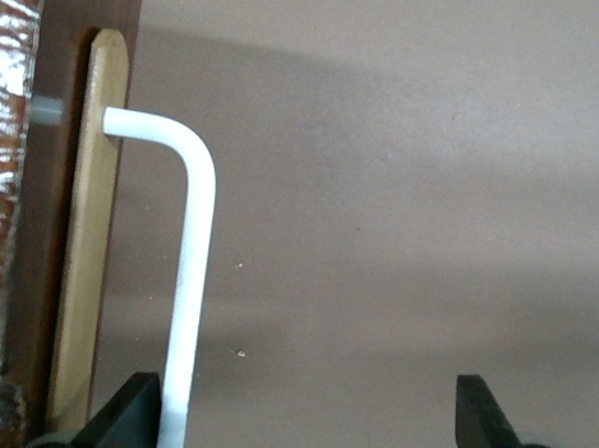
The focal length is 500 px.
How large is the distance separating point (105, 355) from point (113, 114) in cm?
21.0

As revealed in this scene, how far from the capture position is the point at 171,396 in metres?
0.140

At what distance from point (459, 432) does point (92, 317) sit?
11.3 centimetres

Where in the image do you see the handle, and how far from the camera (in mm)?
(189, 283), 132 mm

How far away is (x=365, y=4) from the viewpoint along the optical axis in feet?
1.004

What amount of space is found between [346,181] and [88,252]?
0.645 feet

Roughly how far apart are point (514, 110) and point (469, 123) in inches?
1.34

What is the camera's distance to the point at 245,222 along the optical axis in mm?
307

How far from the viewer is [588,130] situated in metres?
0.330

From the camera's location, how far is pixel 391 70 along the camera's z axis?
0.311 metres

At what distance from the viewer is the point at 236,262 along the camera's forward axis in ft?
1.012

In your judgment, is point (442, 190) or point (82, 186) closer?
point (82, 186)

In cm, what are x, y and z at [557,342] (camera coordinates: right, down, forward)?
(18.4, 8.5, 33.8)

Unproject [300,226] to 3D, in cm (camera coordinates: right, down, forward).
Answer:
(0.1, 0.1, 31.2)

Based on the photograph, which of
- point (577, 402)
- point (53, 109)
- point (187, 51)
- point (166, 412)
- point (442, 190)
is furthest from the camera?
point (577, 402)

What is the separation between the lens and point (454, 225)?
323 mm

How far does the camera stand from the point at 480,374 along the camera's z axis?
33.3 cm

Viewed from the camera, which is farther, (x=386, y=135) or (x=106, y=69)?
(x=386, y=135)
